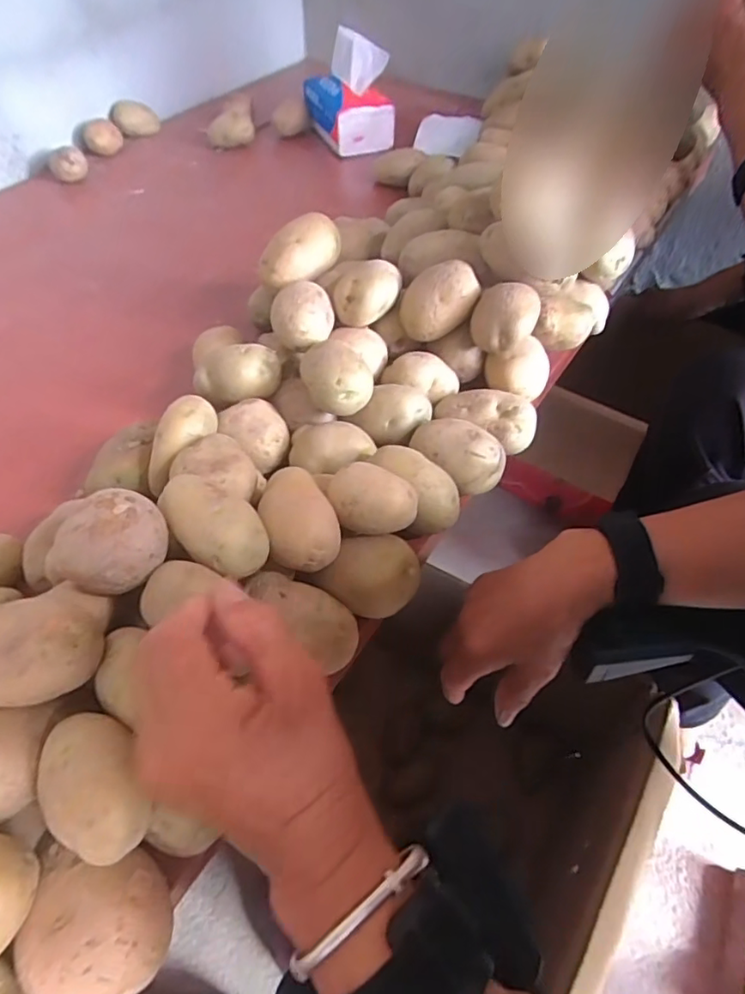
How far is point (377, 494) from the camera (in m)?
0.342
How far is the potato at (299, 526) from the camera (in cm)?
35.3
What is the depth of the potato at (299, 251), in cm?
50.6
